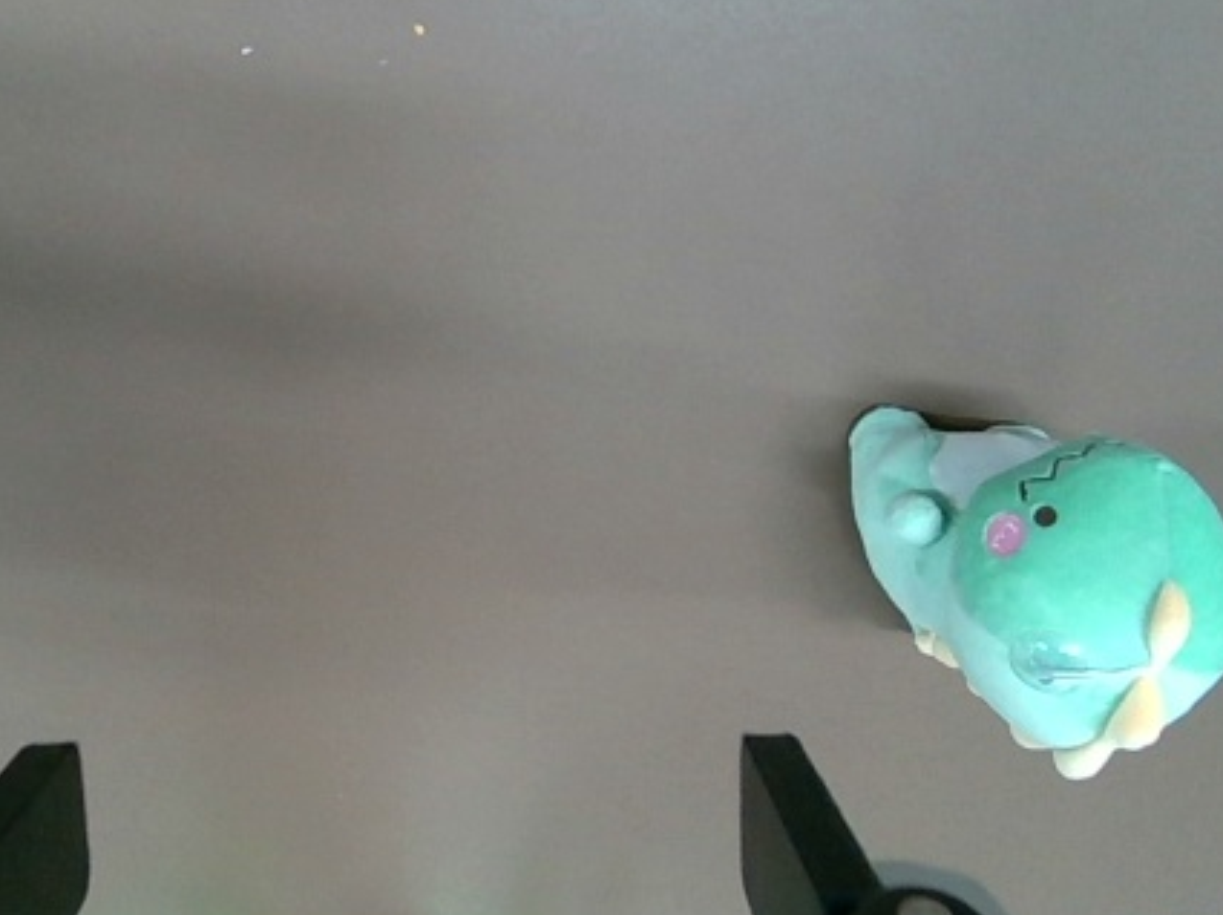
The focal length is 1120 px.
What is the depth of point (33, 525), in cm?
59.4
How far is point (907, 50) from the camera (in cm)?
51.1
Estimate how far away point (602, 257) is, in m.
0.54
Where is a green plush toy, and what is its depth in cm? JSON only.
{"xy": [1057, 591], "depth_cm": 41.1}
